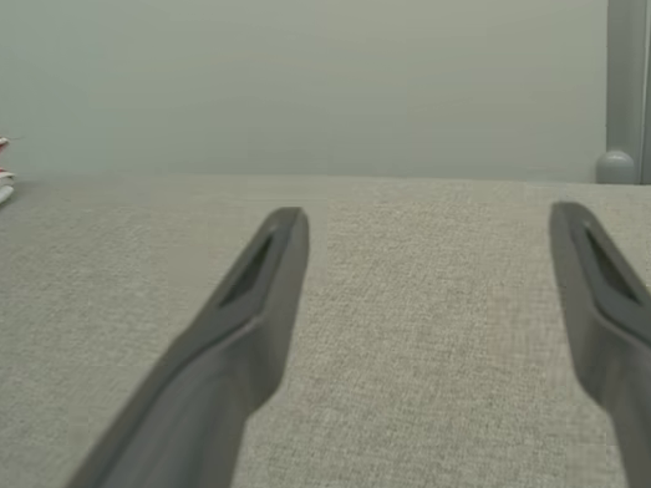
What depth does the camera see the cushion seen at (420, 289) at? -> 28.0 cm.
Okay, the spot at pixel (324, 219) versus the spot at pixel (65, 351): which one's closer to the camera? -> The spot at pixel (65, 351).
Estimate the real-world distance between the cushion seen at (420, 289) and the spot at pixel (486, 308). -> 3.3 cm.
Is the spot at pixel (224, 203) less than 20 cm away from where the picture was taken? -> Nope.
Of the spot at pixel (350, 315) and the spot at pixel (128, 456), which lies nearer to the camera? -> The spot at pixel (128, 456).
